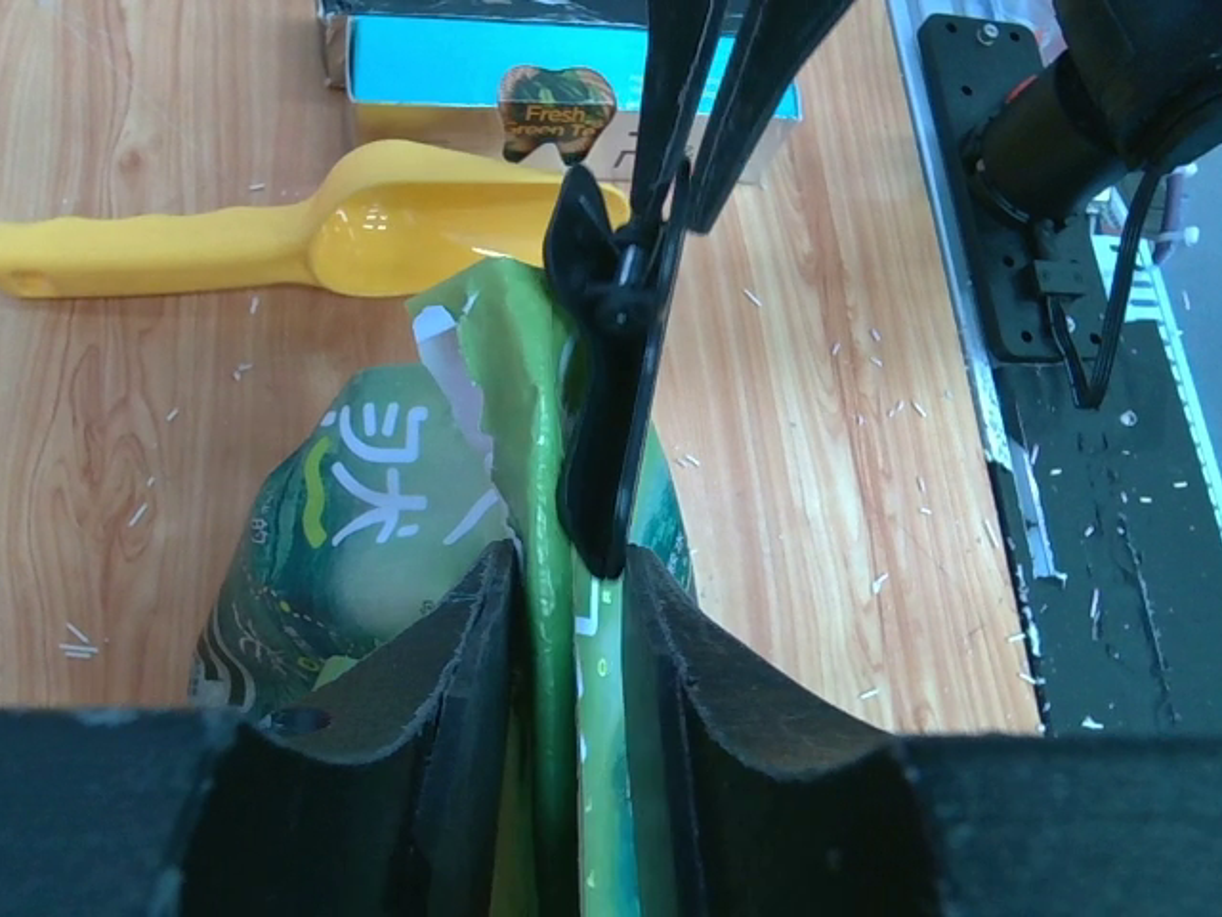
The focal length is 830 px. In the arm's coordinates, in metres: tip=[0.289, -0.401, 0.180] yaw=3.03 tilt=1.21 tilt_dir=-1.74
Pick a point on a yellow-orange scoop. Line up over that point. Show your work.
Yellow-orange scoop: at (417, 209)
Going straight down, the gripper lands at: (568, 563)
Gap right in the picture ≈ -0.038 m
Gap up in the picture ≈ 0.151 m
Picture right, in the arm's axes = (cos(yaw), sin(yaw)) = (cos(3.03), sin(3.03)) = (-0.994, 0.111)
Picture up, in the arm's axes = (-sin(yaw), cos(yaw)) = (-0.111, -0.994)
Move = gap right × picture right + gap up × picture up = -0.038 × (-0.994, 0.111) + 0.151 × (-0.111, -0.994) = (0.021, -0.154) m
Target = tip + move = (0.289, -0.401) + (0.021, -0.154) = (0.310, -0.555) m
Length of the move = √(0.021² + (-0.154)²) = 0.155 m
Lined up before the move (within 0.02 m)? 0.155 ≥ 0.02, so no
